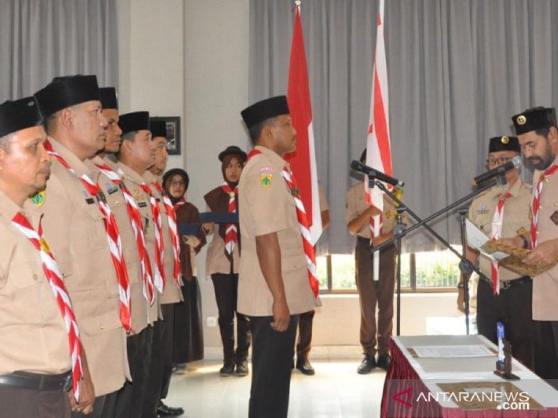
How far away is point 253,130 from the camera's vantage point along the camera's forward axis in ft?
11.1

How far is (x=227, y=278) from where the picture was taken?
5.53m

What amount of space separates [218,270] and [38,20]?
9.47ft

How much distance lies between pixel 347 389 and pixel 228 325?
1096mm

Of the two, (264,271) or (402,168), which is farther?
(402,168)

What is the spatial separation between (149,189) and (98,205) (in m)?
1.18

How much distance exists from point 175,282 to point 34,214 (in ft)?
6.10

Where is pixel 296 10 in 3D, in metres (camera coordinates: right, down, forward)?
(0.14, -1.59, 5.57)

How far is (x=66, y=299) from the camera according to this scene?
6.39ft

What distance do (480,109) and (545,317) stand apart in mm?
3439

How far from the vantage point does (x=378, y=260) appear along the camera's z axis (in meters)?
5.56

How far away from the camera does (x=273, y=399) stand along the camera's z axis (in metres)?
3.19

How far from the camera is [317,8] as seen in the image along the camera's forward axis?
617cm

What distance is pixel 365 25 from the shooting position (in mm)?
6151

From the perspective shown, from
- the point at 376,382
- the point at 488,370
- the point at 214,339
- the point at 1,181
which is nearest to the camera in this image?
the point at 1,181

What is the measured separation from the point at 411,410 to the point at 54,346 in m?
1.14

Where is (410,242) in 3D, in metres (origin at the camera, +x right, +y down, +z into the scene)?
(1.16, 0.30, 6.09)

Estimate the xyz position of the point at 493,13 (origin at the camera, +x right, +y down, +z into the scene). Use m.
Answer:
(1.91, -1.74, 6.14)

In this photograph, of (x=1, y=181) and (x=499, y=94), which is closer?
(x=1, y=181)

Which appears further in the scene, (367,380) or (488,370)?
(367,380)

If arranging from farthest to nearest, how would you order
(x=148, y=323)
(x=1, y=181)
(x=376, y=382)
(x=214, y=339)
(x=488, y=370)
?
(x=214, y=339), (x=376, y=382), (x=148, y=323), (x=488, y=370), (x=1, y=181)

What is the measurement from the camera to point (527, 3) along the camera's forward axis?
6113mm

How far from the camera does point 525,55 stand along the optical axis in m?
6.10
